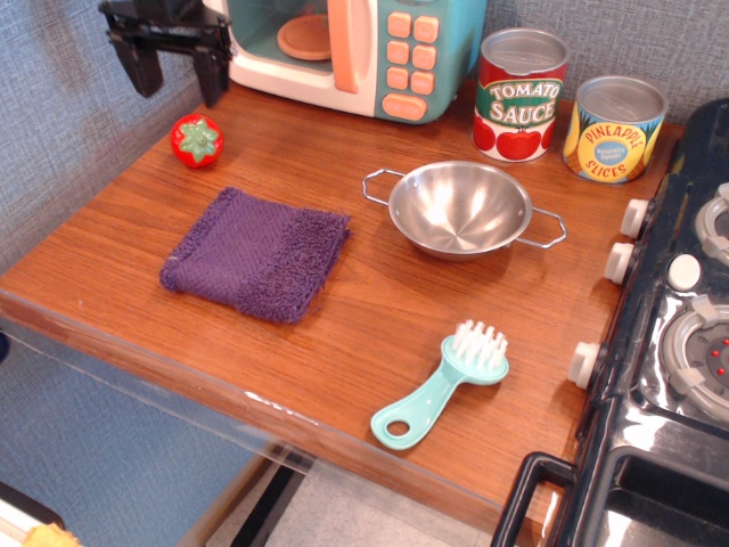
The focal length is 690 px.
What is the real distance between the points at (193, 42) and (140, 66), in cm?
5.3
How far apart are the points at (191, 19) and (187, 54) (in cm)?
2.8
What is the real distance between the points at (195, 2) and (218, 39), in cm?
3.4
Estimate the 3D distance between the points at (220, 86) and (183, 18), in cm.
5.7
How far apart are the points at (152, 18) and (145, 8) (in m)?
0.008
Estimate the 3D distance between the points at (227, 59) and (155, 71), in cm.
7.9
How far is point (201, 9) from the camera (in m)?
0.483
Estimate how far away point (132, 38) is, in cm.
49.9
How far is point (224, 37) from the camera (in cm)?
47.7
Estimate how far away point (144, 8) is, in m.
0.470
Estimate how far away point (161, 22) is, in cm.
47.3
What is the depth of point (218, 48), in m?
0.481
